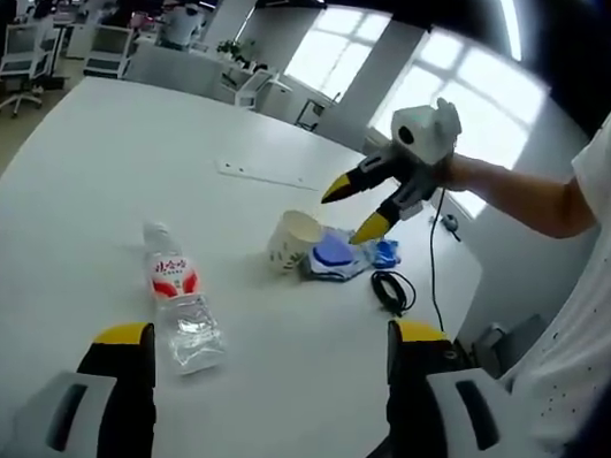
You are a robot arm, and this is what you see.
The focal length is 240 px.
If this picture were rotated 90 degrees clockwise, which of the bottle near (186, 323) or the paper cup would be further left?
The bottle
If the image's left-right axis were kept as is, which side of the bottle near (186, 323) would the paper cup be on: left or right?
Right
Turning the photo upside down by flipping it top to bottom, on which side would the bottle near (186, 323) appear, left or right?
Left
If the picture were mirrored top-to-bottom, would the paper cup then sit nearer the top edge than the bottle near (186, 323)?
No
